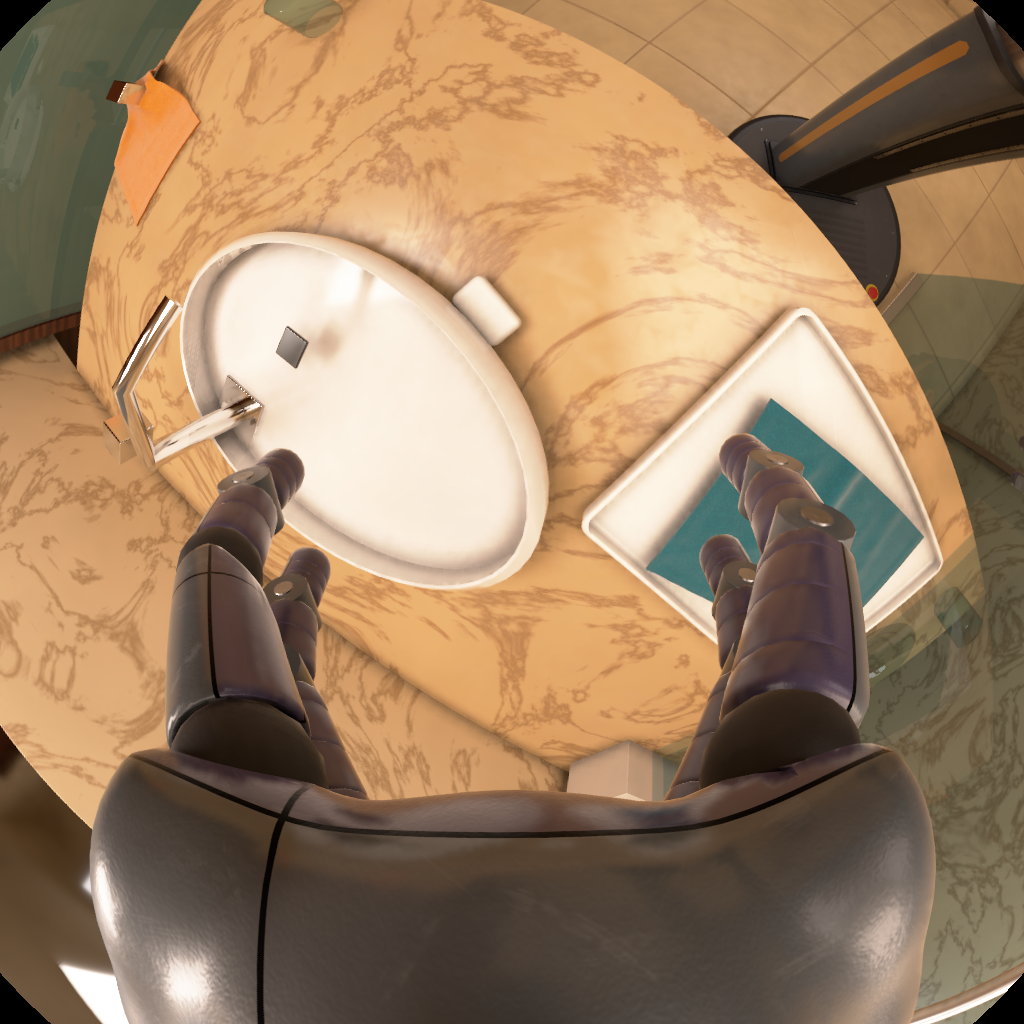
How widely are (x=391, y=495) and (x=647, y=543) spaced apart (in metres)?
0.35

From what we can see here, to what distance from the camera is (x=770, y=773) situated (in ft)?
0.10

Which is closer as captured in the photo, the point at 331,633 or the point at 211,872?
the point at 211,872

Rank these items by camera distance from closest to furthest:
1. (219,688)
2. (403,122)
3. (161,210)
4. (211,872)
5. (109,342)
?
(211,872) → (219,688) → (403,122) → (161,210) → (109,342)

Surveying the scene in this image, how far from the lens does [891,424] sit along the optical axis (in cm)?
36.9

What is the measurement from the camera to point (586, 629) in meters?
0.62

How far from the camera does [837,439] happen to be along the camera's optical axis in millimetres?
394

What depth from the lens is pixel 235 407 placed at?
0.52 meters

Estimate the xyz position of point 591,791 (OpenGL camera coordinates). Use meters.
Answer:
(0.166, -0.584, -0.721)

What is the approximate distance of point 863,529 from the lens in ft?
1.35

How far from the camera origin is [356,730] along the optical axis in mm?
652

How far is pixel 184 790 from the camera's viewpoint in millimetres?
24

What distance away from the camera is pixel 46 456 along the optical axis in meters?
0.47

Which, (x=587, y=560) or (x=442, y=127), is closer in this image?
(x=442, y=127)

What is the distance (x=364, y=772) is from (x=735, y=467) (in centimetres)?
75.3

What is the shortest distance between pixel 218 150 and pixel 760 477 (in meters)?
0.79

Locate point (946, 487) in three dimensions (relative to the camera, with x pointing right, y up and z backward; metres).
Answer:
(0.648, 0.037, -0.375)

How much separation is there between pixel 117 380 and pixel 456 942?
1.596 feet

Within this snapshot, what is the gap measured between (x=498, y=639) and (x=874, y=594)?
616mm

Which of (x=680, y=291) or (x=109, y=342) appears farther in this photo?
(x=109, y=342)

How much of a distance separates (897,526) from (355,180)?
0.83m

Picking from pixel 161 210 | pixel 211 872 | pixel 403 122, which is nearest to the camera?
pixel 211 872

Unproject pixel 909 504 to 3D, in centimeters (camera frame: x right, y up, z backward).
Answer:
(56.6, 1.1, -39.9)
